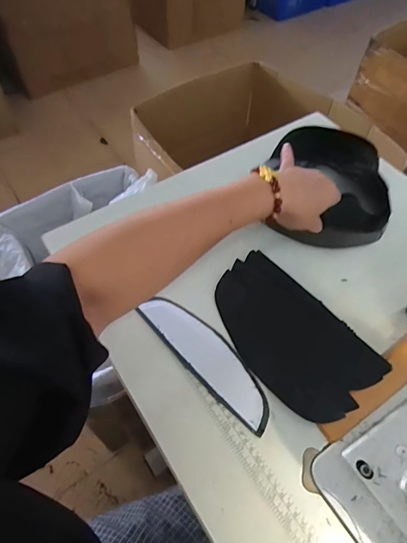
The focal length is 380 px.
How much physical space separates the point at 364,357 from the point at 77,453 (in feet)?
3.12

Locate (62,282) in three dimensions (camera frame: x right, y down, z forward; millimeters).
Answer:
(-116, 9, 312)

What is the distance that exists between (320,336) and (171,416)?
0.634 ft

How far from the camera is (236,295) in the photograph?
492 millimetres

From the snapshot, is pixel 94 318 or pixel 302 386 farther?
pixel 302 386

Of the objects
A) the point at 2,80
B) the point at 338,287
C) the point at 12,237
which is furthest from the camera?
the point at 2,80

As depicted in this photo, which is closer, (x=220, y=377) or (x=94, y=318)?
(x=94, y=318)

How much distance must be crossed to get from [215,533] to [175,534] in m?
0.17

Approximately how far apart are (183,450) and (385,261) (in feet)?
1.20

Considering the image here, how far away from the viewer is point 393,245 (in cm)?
53.8

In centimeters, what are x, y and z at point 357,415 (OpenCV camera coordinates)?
(16.5, 15.5, 40.7)

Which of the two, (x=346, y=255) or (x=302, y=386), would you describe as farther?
(x=346, y=255)

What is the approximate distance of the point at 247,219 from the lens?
380 mm

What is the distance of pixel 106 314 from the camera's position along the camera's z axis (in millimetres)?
359

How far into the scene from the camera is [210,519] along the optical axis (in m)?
0.36

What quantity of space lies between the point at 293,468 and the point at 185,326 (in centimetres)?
19.5

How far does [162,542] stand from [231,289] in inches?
13.12

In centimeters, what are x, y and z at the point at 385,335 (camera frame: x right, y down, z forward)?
(23.0, 8.1, 47.9)

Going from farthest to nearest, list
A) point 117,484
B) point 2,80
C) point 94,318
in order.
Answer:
point 2,80 → point 117,484 → point 94,318

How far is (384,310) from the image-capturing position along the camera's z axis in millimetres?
497

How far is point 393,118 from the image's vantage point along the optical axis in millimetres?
1335

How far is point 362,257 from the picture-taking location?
0.54m

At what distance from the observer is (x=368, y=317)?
494 mm
